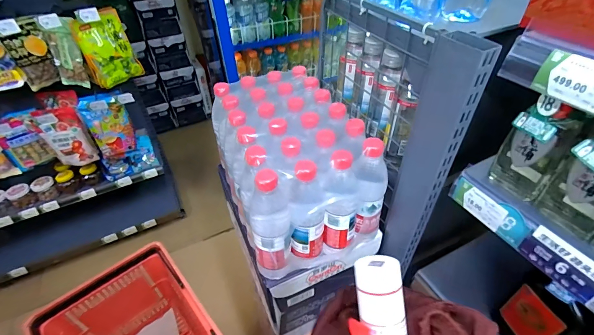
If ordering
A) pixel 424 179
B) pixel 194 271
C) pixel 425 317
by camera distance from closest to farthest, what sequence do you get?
pixel 425 317 < pixel 424 179 < pixel 194 271

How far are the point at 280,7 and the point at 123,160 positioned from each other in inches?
43.65

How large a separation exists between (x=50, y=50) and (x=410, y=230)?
1482 millimetres

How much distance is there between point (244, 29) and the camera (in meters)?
1.480

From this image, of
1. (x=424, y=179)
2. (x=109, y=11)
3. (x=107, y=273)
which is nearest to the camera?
(x=424, y=179)

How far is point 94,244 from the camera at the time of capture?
1.655 meters

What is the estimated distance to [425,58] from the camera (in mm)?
405

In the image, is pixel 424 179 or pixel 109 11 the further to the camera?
pixel 109 11

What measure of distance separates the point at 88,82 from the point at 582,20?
1.517m

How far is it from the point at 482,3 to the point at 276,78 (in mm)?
397

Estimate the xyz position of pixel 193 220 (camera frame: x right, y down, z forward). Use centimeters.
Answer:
(-63.3, 32.1, 187.3)

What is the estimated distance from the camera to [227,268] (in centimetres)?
180.2

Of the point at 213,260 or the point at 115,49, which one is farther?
the point at 213,260

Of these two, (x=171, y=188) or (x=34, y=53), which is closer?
(x=34, y=53)

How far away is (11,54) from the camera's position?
1137 mm

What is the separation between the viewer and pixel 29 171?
1.406 m

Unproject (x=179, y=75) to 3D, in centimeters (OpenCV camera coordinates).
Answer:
(-89.9, -70.6, 235.5)

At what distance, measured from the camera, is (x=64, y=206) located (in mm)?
1531

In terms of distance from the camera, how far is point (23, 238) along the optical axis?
62.82 inches

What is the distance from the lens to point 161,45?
7.245ft

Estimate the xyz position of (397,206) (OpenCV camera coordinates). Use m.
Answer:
(0.185, 0.072, 0.562)

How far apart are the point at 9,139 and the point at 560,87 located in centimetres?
168.2

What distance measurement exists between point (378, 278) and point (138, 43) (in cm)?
244.1
